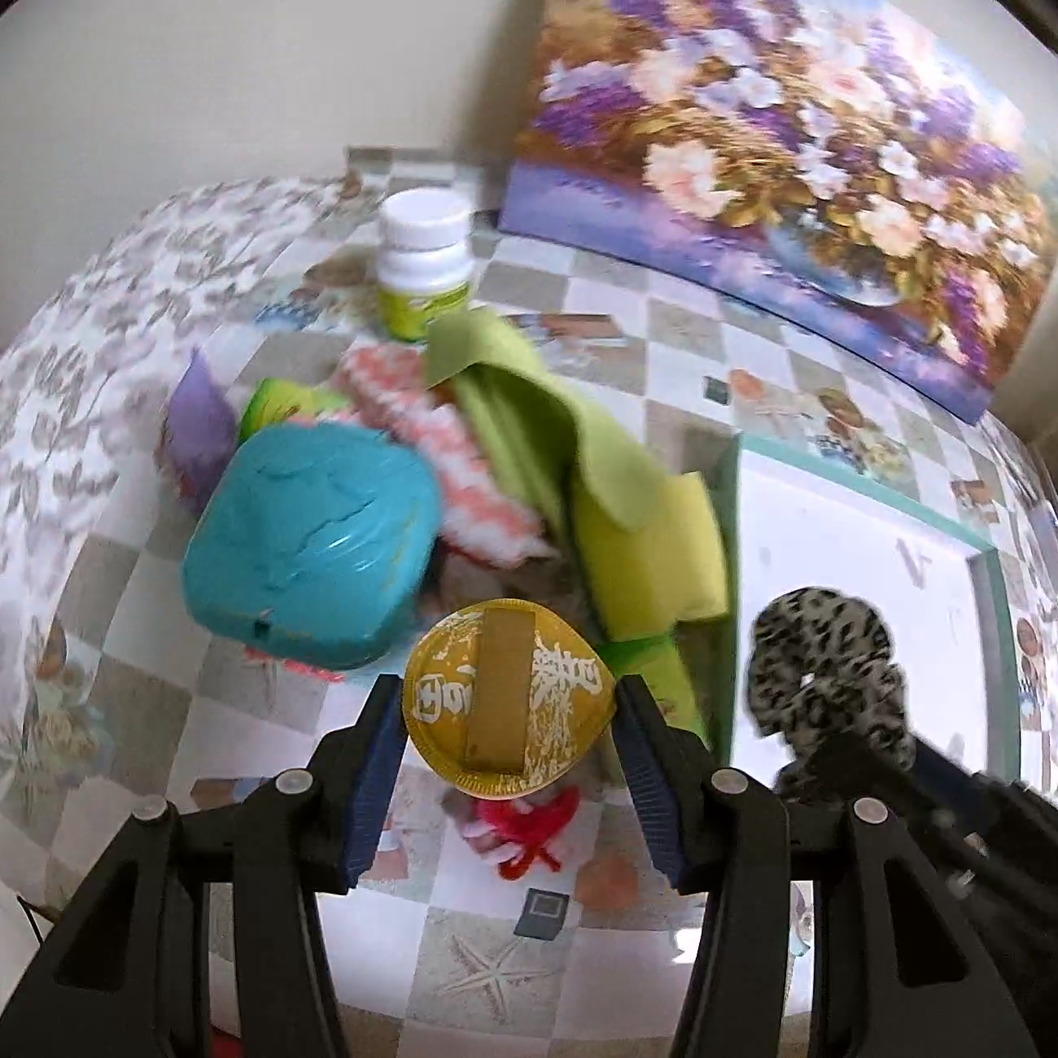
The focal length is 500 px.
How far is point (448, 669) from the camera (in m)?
0.118
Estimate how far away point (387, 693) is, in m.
0.111
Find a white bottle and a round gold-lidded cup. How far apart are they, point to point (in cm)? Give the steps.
White bottle: pixel (426, 260), depth ≈ 23.5 cm
Round gold-lidded cup: pixel (503, 690), depth ≈ 11.2 cm
Difference in the image plane ≈ 19.8 cm
Depth difference = 23.5 - 11.2 = 12.3 cm
Total distance = √(difference in the image plane² + depth difference²) = √(19.8² + 12.3²) = 23.3 cm
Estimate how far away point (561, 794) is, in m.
0.195
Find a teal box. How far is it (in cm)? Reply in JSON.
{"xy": [314, 539], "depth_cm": 14.8}
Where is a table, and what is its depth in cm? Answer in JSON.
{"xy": [589, 325], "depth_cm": 33.7}
